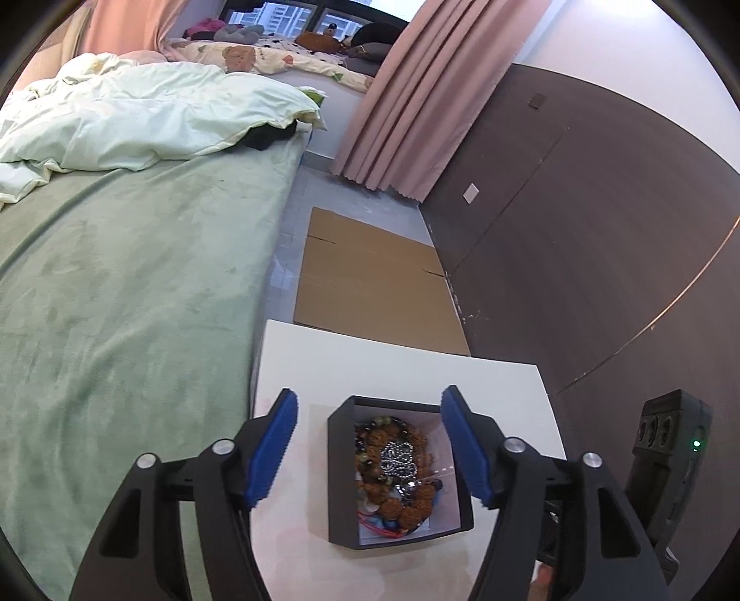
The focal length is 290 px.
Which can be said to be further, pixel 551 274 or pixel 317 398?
pixel 551 274

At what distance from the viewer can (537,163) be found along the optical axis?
2.904ft

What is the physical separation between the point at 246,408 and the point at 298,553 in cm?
13.7

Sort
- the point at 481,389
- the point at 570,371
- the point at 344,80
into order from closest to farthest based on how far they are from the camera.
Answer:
the point at 481,389 < the point at 570,371 < the point at 344,80

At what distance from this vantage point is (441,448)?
9.49 inches

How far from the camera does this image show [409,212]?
168.4 cm

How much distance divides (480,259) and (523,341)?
1.459 feet

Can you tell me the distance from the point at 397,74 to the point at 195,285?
144.2cm

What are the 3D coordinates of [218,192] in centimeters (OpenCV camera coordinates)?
(-24.6, -20.2, 38.4)

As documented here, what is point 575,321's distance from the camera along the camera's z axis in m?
0.692

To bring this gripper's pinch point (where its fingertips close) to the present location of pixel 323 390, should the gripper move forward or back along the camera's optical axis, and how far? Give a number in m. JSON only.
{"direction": "forward", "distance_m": 0.136}

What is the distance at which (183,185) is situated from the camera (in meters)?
0.356

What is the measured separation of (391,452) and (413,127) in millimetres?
1559

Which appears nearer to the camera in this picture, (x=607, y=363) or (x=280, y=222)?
(x=280, y=222)

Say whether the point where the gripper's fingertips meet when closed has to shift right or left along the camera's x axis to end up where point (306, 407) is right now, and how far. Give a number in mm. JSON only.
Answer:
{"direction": "left", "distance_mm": 58}

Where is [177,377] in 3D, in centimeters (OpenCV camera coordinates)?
(-17.2, 5.4, 20.8)

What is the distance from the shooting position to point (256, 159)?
50.1 cm

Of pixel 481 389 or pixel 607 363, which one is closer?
pixel 481 389

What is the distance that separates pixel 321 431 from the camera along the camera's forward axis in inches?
9.45

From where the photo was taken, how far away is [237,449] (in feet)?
0.234

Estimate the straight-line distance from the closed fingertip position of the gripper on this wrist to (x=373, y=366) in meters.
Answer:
0.181

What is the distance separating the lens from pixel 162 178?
1.123ft

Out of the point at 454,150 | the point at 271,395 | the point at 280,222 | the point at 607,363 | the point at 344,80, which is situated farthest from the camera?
the point at 454,150

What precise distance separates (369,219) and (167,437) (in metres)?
1.396

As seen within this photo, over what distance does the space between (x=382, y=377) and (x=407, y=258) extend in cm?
109.4

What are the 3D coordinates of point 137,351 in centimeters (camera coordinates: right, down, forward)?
(-21.5, 3.2, 19.7)

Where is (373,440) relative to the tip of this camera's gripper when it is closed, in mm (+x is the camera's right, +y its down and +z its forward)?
(3, 73, 101)
